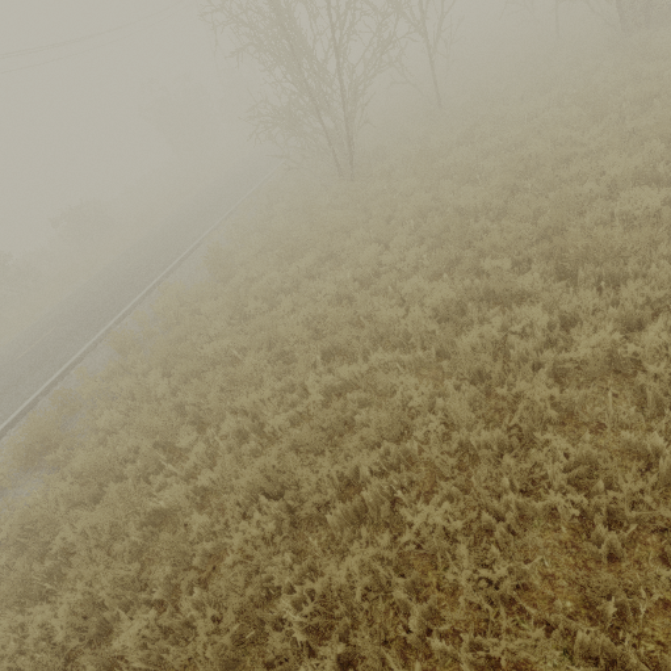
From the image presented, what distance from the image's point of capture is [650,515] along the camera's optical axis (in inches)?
137

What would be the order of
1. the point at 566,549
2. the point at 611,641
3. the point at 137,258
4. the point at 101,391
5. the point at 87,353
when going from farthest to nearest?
1. the point at 137,258
2. the point at 87,353
3. the point at 101,391
4. the point at 566,549
5. the point at 611,641

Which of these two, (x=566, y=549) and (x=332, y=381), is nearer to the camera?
(x=566, y=549)

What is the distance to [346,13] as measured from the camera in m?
12.4

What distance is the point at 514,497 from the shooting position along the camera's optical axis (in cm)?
382

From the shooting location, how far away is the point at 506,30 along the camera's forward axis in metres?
26.7

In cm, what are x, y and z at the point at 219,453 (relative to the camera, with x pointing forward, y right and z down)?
(612, -172, 177)

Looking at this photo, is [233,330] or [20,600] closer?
[20,600]

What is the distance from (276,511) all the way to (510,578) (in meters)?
2.53

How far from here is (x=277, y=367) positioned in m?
7.27

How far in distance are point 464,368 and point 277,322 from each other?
13.8 ft

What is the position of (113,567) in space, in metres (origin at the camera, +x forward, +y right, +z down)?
(4.98, -2.75, 2.89)

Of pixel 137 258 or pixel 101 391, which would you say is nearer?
pixel 101 391

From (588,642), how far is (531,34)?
2444cm

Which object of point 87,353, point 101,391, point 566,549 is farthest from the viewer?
point 87,353

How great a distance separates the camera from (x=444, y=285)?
21.1 feet

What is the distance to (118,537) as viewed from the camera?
5.62 m

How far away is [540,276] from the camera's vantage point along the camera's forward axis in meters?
6.50

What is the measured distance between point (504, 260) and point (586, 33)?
16.9m

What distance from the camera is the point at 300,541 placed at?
4.70 m

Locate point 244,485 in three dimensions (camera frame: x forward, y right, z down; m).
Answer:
(4.96, -1.10, 1.82)

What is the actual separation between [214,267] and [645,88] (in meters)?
11.6
